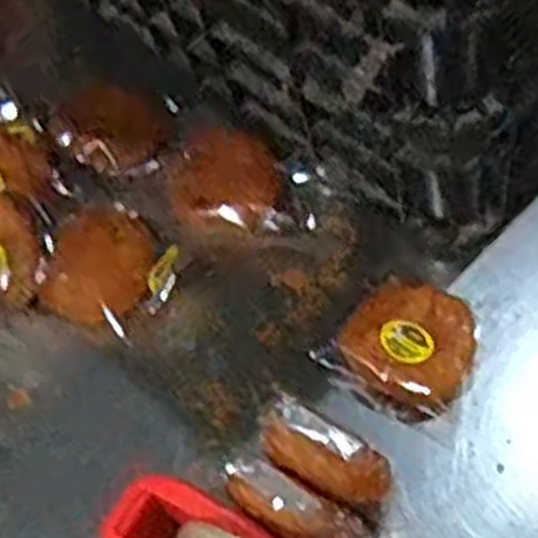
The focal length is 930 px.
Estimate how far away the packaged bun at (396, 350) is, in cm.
70.4
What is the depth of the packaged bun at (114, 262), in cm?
73.4
